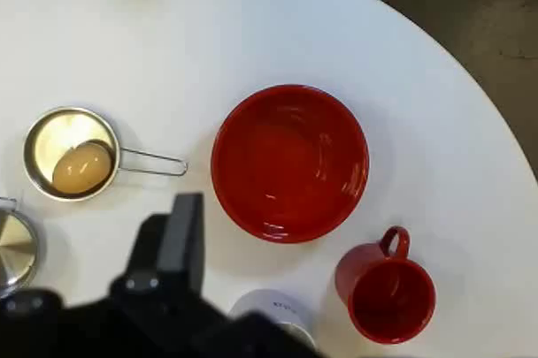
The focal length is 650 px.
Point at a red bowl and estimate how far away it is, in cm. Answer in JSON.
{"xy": [288, 148], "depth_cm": 67.9}
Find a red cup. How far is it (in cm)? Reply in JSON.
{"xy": [383, 285], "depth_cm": 66.8}
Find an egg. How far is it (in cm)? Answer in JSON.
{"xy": [84, 167], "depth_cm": 68.5}
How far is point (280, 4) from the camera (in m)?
0.701
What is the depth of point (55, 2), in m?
0.683
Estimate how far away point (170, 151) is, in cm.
70.3
